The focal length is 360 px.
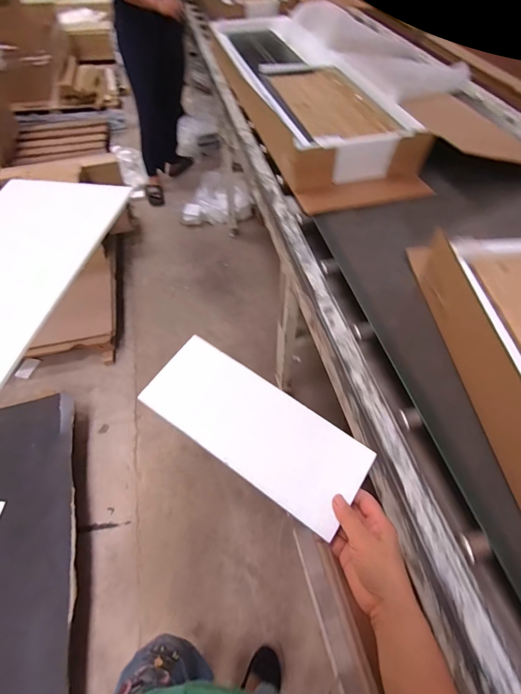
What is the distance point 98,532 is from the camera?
1213 millimetres

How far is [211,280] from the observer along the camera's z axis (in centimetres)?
188.3

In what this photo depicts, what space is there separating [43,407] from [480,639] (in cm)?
138.6

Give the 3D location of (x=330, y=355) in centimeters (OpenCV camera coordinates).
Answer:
(14.2, 1.8, 73.1)

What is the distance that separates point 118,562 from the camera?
3.868 ft

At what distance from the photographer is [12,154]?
7.307 ft

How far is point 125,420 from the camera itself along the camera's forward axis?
4.798 ft

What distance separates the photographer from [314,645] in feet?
3.42

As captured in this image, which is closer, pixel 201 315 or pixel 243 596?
pixel 243 596

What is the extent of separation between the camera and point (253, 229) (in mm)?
2092

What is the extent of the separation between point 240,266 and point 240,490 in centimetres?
113.3

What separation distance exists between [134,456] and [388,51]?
1769mm

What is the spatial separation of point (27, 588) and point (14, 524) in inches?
7.81

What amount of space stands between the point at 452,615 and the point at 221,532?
0.89m

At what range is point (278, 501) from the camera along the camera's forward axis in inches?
16.86

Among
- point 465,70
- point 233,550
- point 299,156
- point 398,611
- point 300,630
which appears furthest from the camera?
point 465,70

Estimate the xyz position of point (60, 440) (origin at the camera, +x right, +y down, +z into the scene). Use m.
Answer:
(-0.693, 0.325, 1.259)

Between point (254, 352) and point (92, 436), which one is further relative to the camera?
point (254, 352)

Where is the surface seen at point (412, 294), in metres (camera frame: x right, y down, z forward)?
(0.321, -0.112, 0.766)

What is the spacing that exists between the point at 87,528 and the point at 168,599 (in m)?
0.34

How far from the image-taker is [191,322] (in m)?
1.70

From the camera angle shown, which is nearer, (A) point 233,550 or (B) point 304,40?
(A) point 233,550

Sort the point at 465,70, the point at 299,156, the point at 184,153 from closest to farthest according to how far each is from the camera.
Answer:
the point at 299,156, the point at 465,70, the point at 184,153
